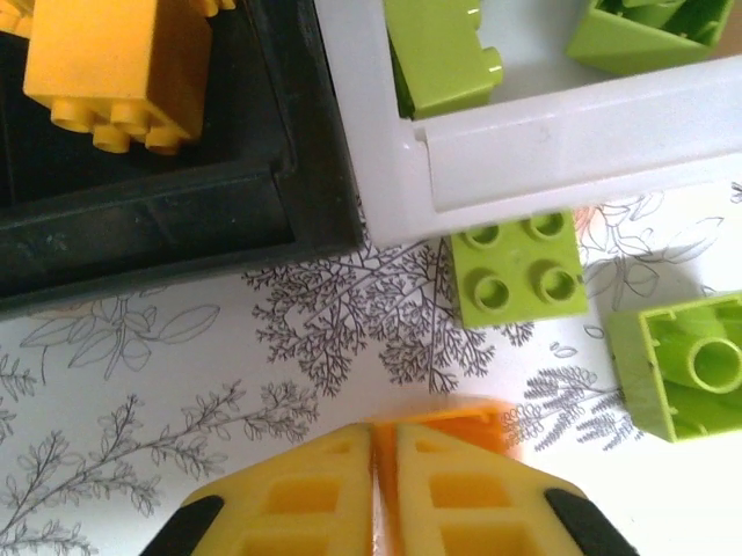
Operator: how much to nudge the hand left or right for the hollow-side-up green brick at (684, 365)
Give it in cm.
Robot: right: 7cm
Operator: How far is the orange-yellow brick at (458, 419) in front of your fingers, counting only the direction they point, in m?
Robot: 0.03m
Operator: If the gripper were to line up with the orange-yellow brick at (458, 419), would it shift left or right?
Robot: right
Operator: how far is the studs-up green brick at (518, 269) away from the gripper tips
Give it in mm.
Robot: 54mm
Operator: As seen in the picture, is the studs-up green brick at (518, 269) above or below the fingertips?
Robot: above
